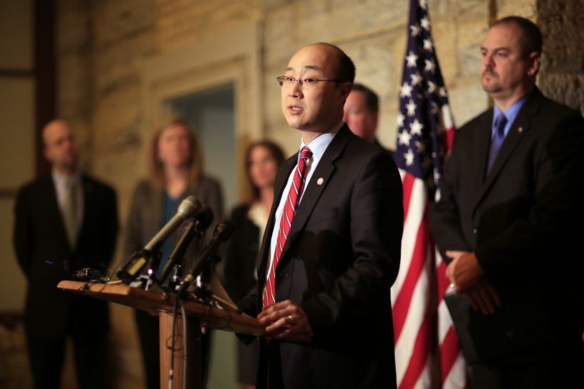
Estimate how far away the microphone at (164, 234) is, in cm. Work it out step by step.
Edge pixels: (197, 199), (121, 280)
True span across the line of sight ≈ 26.9 cm
Span in the image = √((197 − 121)² + (280 − 199)²) = 111 px
Focal length ≈ 1500 px
Depth = focal length × true span / span in the image = 1500 × 26.9 / 111 = 363.5 cm
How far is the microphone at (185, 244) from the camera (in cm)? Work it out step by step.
Edge pixels: (207, 206), (162, 282)
True span across the line of sight ≈ 22.9 cm
Span in the image = √((207 − 162)² + (282 − 206)²) = 88 px
Depth = focal length × true span / span in the image = 1500 × 22.9 / 88 = 390.3 cm
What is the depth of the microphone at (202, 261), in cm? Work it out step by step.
Edge pixels: (227, 220), (182, 292)
True span across the line of sight ≈ 22.1 cm
Span in the image = √((227 − 182)² + (292 − 220)²) = 85 px
Depth = focal length × true span / span in the image = 1500 × 22.1 / 85 = 390.0 cm
